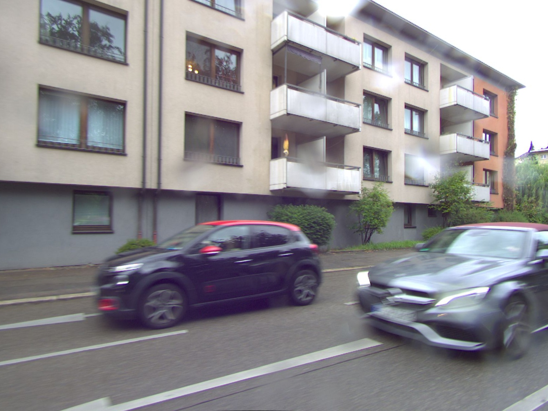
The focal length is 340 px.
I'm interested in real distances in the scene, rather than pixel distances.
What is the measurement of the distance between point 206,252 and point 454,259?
3.50 metres

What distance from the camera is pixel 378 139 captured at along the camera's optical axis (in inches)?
713

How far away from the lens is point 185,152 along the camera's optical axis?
11796 millimetres

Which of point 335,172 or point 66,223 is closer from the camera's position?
point 66,223

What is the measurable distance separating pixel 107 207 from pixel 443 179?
17.7 meters

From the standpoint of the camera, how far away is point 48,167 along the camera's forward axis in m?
9.16

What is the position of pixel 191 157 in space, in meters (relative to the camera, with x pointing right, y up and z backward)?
(-2.91, 1.61, -11.73)

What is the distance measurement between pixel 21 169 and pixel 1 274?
2.68 m

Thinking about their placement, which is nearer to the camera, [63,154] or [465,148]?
[63,154]

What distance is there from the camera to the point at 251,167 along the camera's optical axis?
13236 mm

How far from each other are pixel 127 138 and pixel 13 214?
3730 mm

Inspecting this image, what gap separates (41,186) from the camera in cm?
936

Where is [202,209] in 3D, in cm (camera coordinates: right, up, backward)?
(-277, -16, -1296)

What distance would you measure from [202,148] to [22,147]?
5.50m

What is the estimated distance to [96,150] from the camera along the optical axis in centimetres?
988

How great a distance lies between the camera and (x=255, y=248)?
18.7 ft

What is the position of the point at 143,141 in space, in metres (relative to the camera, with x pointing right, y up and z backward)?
(-4.20, 1.98, -10.65)

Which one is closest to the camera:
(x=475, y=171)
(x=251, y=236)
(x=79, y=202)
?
(x=251, y=236)

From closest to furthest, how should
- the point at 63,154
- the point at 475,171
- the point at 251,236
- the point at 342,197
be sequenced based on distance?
1. the point at 251,236
2. the point at 63,154
3. the point at 342,197
4. the point at 475,171

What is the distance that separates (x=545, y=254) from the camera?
4.56 metres

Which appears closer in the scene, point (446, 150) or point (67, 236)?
point (67, 236)

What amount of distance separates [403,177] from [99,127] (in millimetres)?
15890

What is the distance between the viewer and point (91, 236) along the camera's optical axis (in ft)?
33.2
